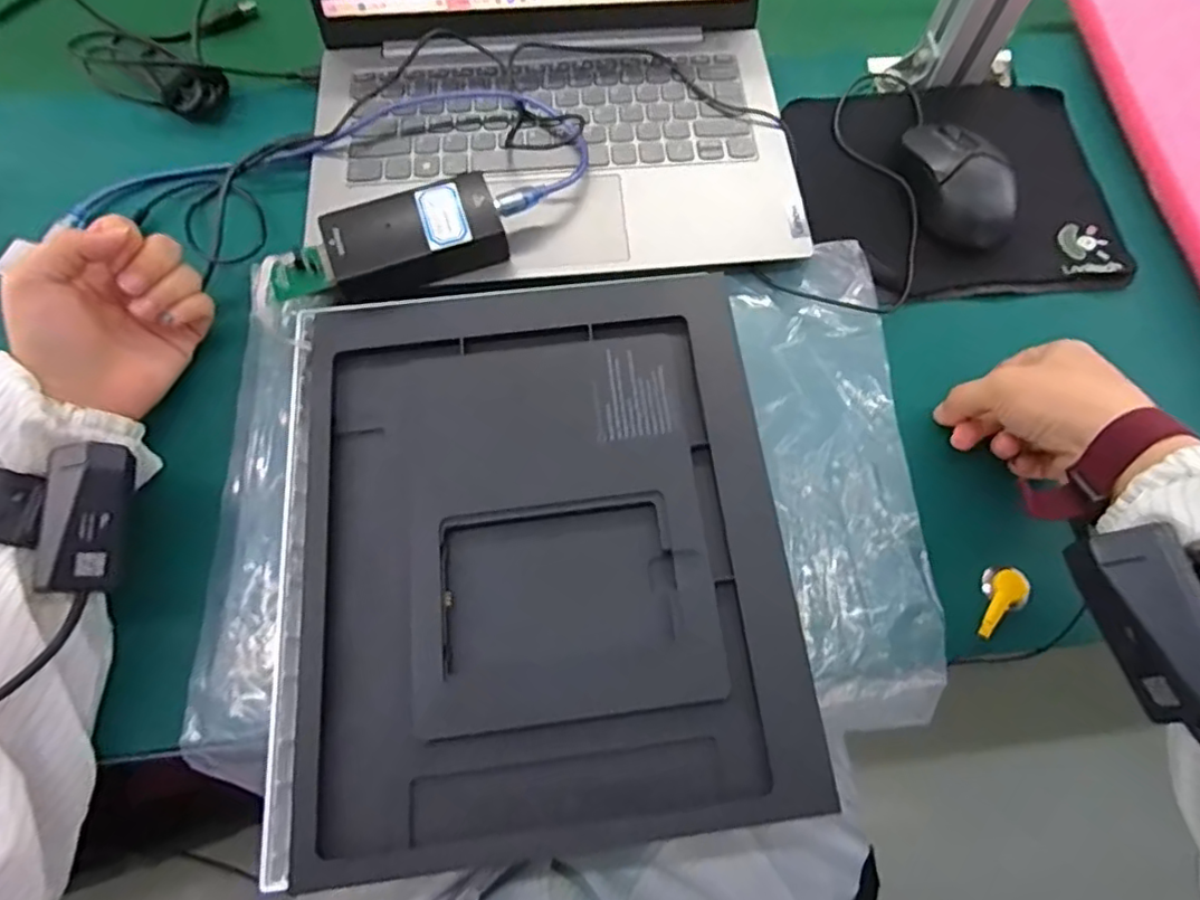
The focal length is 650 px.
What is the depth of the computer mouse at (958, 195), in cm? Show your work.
Endpoints: (956, 124), (956, 249)
Real size ≈ 8.2 cm
Apparent size = 249 - 124 = 125 px
Distance from the camera = focal length · real size / apparent size = 650 · 8.2 / 125 = 42.6 cm
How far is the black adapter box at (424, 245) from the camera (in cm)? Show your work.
Endpoints: (328, 265), (500, 216)
Real size ≈ 10.8 cm
Apparent size = √((500 - 328)² + (265 - 216)²) = 179 px
Distance from the camera = focal length · real size / apparent size = 650 · 10.8 / 179 = 39.2 cm
